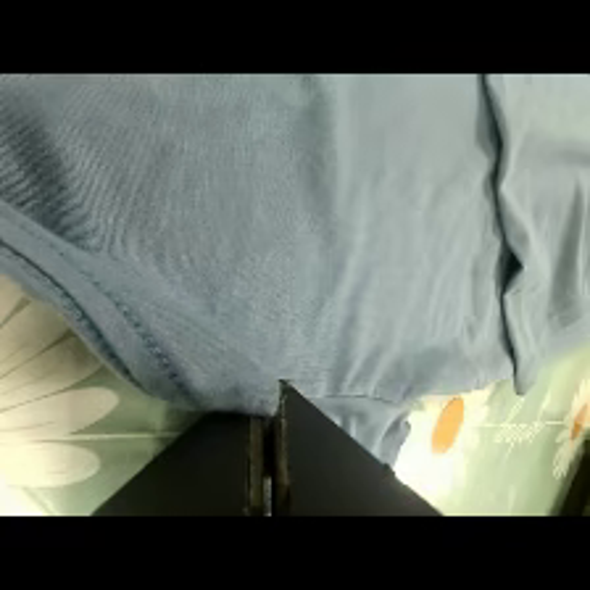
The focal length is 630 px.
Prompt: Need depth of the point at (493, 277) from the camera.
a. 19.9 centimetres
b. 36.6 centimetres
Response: b

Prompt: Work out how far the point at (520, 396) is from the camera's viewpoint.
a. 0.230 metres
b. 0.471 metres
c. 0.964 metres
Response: b

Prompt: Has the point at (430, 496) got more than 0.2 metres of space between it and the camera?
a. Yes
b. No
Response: a

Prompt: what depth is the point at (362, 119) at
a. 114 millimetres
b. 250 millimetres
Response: b

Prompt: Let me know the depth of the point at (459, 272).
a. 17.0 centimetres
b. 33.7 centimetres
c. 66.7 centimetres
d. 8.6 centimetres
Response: b

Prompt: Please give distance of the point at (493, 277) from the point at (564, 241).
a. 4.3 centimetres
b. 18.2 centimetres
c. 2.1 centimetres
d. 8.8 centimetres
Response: d

